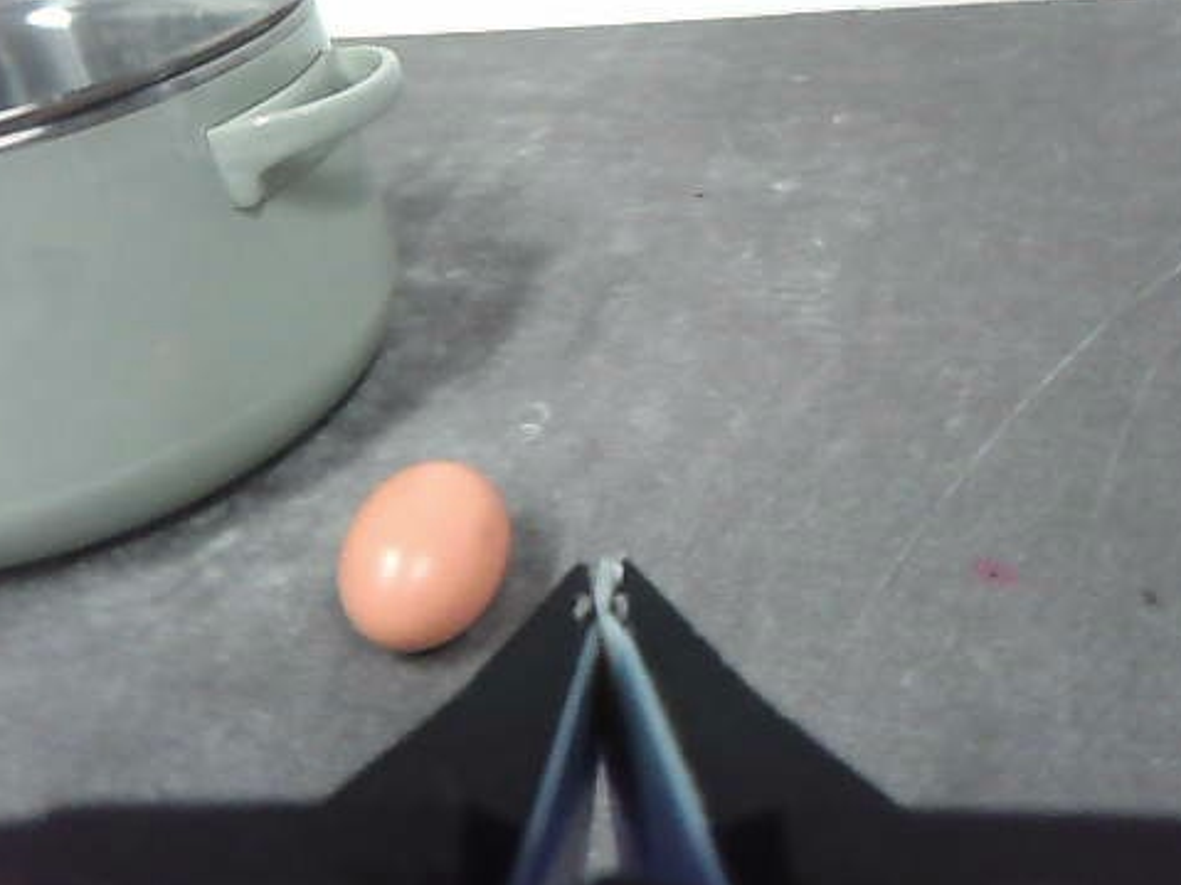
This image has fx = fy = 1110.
Give me the width of the egg seen at (425, 555), please. (Unit: inches)
Answer: about 1.7 in
Tell me the distance between the egg seen at (425, 555) and the pot seen at (70, 306). (Unit: inches)
Answer: about 4.6 in
